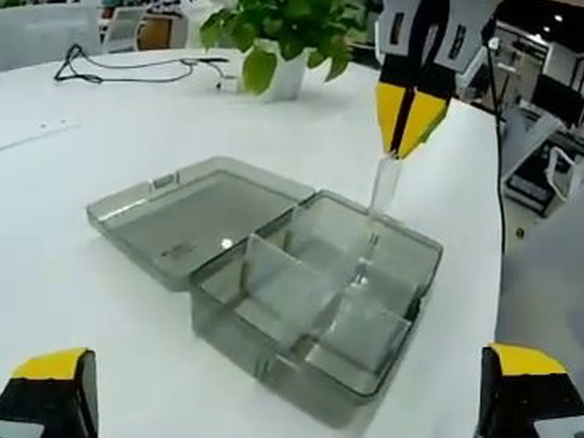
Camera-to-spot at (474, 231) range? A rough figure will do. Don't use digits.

thirty-nine centimetres

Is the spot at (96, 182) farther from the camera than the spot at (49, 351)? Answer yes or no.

yes

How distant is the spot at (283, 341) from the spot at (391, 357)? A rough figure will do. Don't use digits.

seven centimetres

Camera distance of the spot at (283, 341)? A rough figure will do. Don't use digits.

twenty-one centimetres

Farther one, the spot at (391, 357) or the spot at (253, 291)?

the spot at (253, 291)

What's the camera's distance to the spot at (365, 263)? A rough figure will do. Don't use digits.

twenty-nine centimetres

